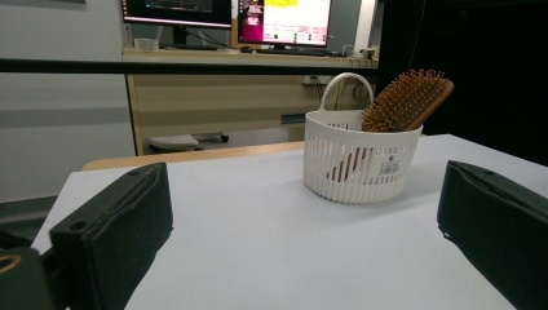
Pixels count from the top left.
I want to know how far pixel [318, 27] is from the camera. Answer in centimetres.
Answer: 186
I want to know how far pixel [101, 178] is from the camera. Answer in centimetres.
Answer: 39
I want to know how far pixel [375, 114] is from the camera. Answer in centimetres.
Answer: 41
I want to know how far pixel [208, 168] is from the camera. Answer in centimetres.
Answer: 45
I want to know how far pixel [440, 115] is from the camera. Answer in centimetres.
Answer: 120
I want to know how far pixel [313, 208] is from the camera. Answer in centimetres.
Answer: 35
